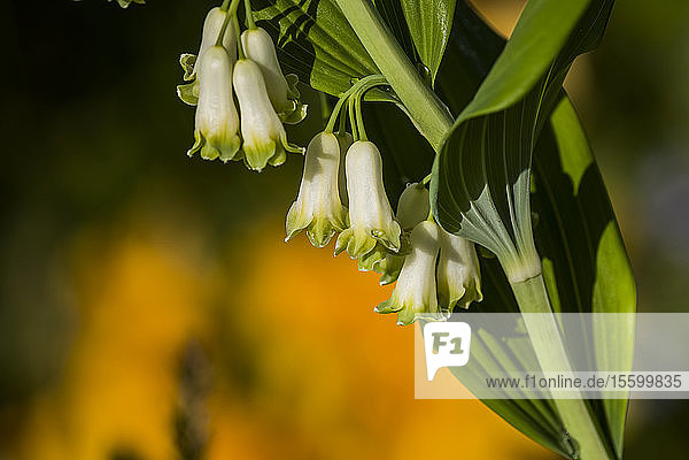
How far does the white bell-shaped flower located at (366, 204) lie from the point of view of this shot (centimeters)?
I'd say 16.0 cm.
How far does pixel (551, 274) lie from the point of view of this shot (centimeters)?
I'd say 20.3 cm.
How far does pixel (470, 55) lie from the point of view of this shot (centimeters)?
I'd say 21.0 cm.
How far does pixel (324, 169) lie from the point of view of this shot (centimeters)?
I'd say 16.2 cm.
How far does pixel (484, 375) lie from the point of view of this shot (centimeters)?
I'd say 20.0 cm.
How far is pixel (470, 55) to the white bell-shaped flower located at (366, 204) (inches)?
Close to 2.6 in.
